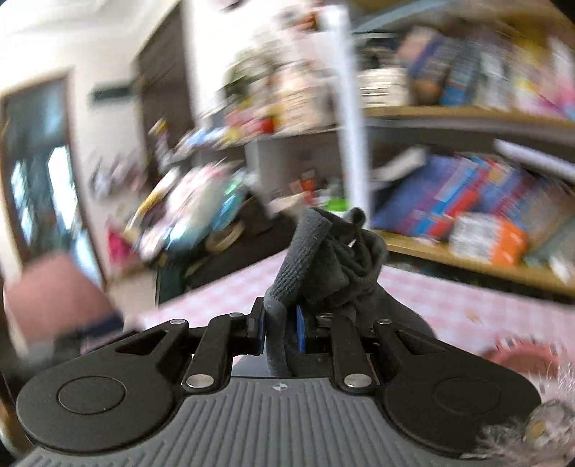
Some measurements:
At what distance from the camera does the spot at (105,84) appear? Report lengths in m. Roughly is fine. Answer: Somewhere near 1.81 m.
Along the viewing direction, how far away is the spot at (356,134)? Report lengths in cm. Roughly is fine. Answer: Maybe 48 cm.
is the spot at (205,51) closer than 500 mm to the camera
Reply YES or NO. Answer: NO
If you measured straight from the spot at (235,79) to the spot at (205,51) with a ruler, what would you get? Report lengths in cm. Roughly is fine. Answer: Just about 40 cm.
